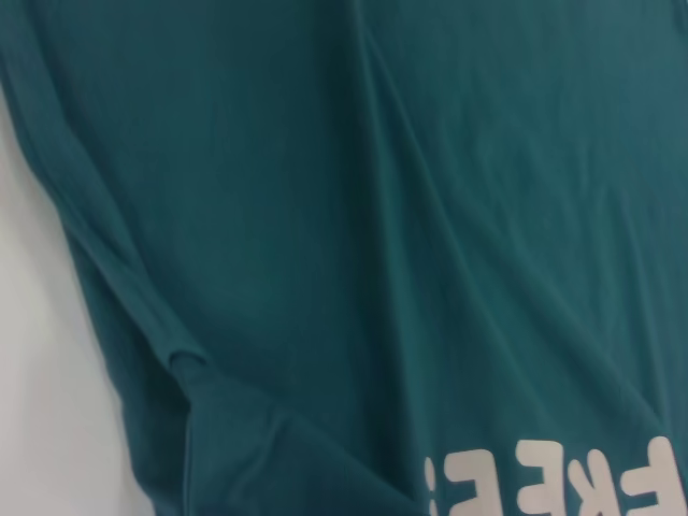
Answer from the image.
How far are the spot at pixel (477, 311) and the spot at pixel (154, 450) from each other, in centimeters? 16.3 cm
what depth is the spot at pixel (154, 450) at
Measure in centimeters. 22.2 cm
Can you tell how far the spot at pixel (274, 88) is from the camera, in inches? 11.7 in
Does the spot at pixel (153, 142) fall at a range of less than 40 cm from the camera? yes
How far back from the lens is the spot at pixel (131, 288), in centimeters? 22.3 cm
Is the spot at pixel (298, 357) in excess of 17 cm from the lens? yes
